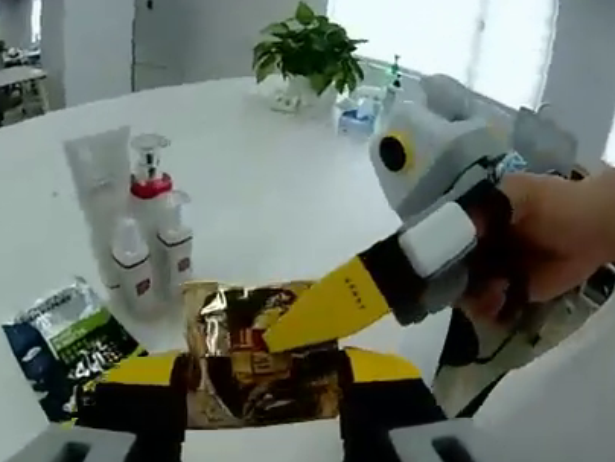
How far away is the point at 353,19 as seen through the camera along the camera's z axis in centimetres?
202.3

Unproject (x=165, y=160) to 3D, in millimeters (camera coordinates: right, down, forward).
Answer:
(-280, -138, 582)

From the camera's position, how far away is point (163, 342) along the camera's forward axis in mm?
275

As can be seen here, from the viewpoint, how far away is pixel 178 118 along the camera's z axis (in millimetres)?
814

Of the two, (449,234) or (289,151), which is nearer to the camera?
(449,234)

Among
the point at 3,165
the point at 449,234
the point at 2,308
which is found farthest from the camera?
the point at 3,165

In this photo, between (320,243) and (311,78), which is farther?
(311,78)

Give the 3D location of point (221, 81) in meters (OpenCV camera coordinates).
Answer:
(-0.384, -0.691, 1.337)

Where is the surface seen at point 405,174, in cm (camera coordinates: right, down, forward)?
(6.0, -3.3, 18.6)

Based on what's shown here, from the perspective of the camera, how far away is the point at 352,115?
3.003 ft

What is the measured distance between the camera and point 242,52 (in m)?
2.485

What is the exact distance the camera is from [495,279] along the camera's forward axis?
0.495 ft

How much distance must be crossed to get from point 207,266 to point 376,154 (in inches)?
10.17

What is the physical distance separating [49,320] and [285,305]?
28.3cm

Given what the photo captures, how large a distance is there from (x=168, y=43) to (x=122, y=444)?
11.835 feet

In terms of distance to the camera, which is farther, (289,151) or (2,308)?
(289,151)

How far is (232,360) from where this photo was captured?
0.114m

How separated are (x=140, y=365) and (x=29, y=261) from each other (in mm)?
358

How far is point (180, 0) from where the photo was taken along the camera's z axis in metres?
2.432

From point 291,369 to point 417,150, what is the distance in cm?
13.2

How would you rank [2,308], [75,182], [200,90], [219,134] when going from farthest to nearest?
[200,90] > [219,134] > [2,308] > [75,182]

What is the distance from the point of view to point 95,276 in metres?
0.313

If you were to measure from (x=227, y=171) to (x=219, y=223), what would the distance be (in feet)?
0.569
